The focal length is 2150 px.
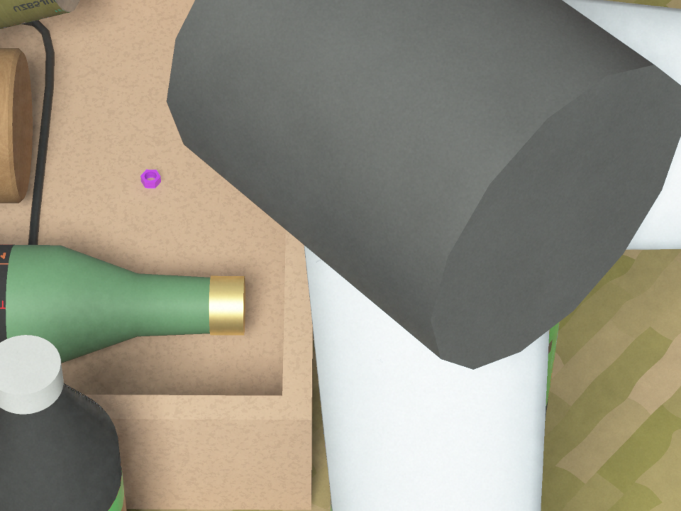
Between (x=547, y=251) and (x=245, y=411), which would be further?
(x=245, y=411)

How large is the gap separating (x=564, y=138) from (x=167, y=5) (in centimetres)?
81.1

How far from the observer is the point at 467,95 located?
0.485m

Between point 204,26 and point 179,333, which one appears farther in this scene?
point 179,333

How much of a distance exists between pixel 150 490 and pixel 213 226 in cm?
18.2

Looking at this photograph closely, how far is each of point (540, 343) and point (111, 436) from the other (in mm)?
350

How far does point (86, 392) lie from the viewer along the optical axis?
109.1 centimetres

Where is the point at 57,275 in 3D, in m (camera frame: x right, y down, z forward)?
(-0.139, 0.010, 1.060)

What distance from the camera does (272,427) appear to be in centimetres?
99.8

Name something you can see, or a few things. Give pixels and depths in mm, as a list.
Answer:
- nut (150, 175): 1185 mm

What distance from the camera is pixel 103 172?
118.9 cm

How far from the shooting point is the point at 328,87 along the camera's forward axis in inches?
19.70

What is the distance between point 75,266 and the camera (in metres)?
1.067

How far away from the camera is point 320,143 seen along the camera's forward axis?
0.502m

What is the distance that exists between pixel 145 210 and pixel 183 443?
0.660 ft

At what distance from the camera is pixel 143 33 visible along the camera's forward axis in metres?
1.260

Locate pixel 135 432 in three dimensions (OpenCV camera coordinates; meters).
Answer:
(-0.095, 0.082, 1.001)

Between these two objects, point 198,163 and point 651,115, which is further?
point 198,163
